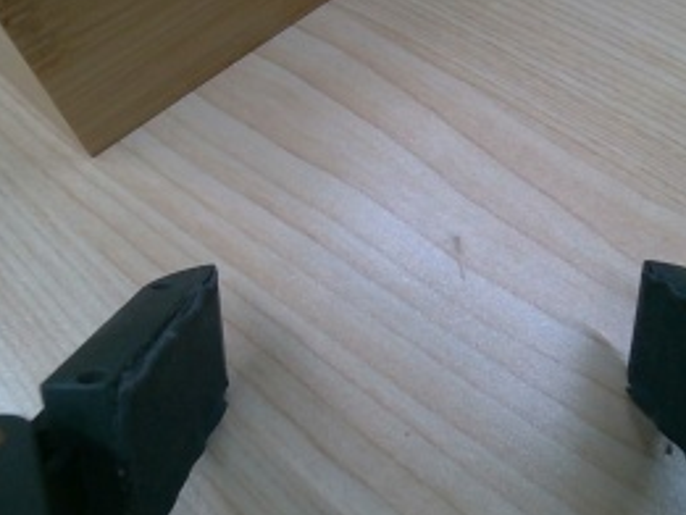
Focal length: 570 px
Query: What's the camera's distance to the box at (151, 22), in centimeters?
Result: 12.0 cm
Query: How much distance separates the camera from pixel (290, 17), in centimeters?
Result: 14.8 cm
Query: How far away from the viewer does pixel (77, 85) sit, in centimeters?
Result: 11.7 cm
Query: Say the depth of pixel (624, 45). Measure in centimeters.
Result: 14.1 cm
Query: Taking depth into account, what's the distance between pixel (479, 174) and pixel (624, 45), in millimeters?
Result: 58 mm
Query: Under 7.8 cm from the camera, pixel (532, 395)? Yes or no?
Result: No
